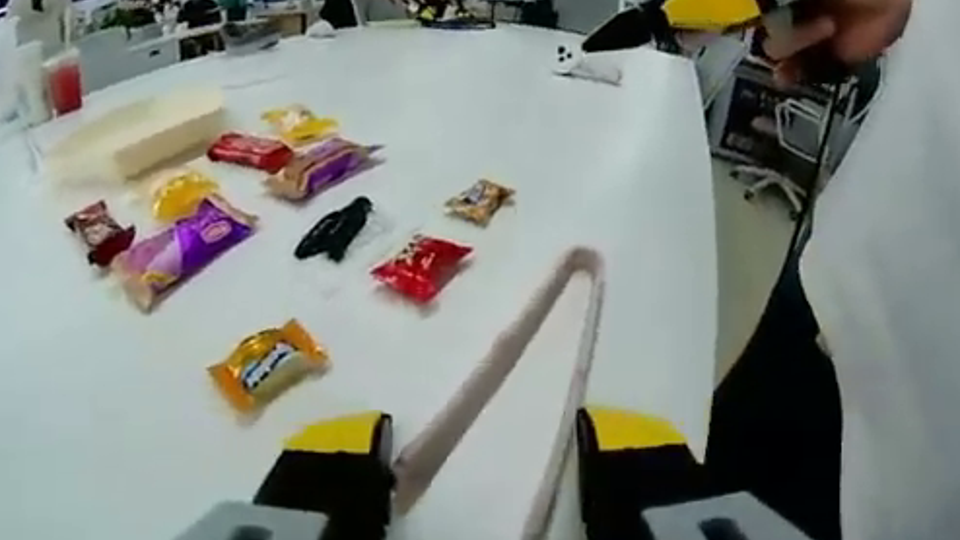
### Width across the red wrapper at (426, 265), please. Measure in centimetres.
2.5 centimetres

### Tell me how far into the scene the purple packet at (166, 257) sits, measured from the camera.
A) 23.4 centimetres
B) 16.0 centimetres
B

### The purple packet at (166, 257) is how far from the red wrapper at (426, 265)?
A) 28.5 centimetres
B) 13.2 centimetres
B

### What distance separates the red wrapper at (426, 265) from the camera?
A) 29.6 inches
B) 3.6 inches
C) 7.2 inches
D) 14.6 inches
C

